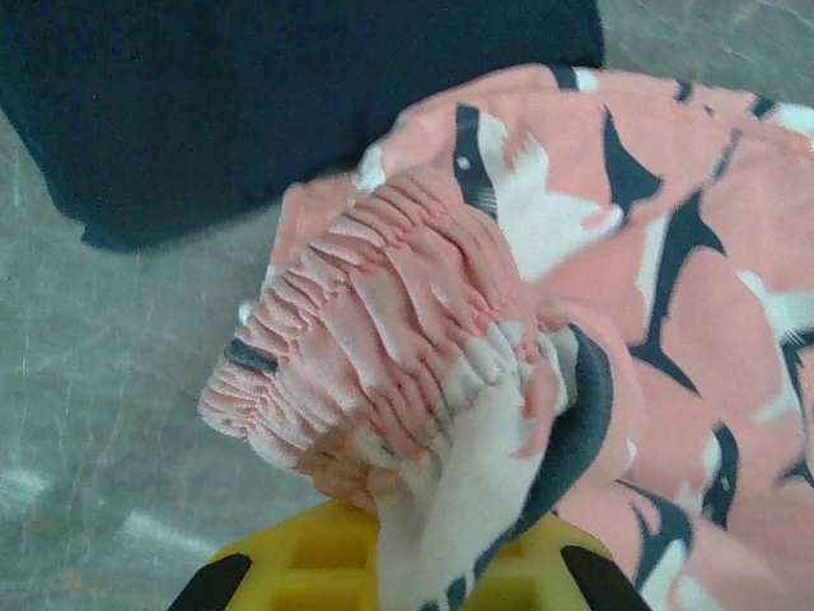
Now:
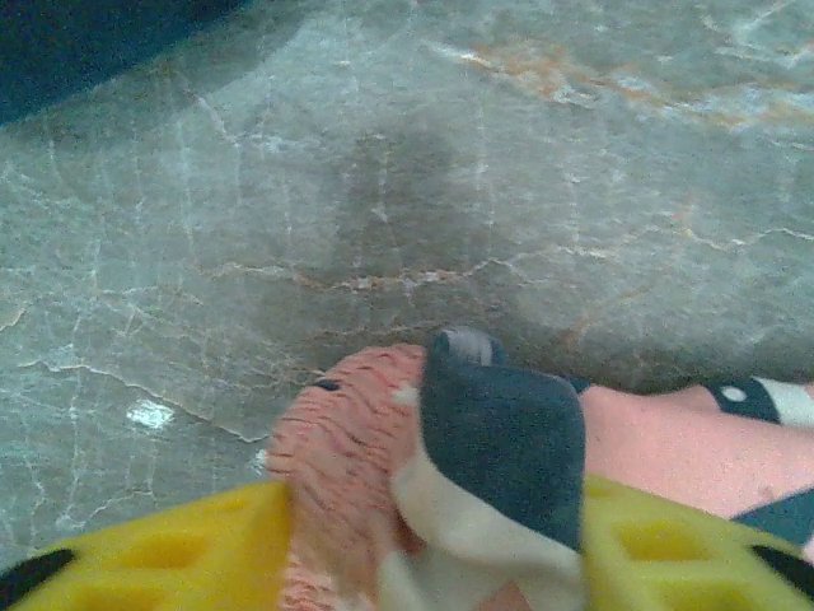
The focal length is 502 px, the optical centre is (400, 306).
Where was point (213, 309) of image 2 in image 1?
[210, 337]
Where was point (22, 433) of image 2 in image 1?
[88, 403]
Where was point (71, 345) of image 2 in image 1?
[128, 353]
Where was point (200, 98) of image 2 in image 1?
[218, 236]
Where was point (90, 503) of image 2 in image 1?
[121, 447]
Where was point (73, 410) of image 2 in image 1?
[121, 390]
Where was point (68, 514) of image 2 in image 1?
[105, 455]
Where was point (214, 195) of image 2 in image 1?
[219, 280]
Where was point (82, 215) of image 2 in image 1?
[148, 286]
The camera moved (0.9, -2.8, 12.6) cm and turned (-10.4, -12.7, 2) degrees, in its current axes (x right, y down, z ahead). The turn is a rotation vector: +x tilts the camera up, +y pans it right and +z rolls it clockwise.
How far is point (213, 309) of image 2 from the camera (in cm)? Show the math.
Same point in image 1: (210, 337)
Lens distortion: small
With the camera's turn undone = (210, 337) rotated by (10.4, 12.7, -2) degrees = (328, 250)
Parallax in x = 328 - 213 = 115 px
Pixels from centre = 328 - 400 = -72 px
Depth = (focal length * move right - pixels from centre * move ahead) / parallax = (502 * 0.9 - (-72) * 12.6) / 115 = (451.8 - (-907.2)) / 115 = 1359 / 115 = 11.8 cm
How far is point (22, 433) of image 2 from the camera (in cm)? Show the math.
Same point in image 1: (88, 403)
Lens distortion: small
With the camera's turn undone = (88, 403) rotated by (10.4, 12.7, -2) degrees = (231, 313)
Parallax in x = 231 - 22 = 209 px
Pixels from centre = 231 - 400 = -169 px
Depth = (focal length * move right - pixels from centre * move ahead) / parallax = (502 * 0.9 - (-169) * 12.6) / 209 = (451.8 - (-2129.4)) / 209 = 2581.2 / 209 = 12.4 cm
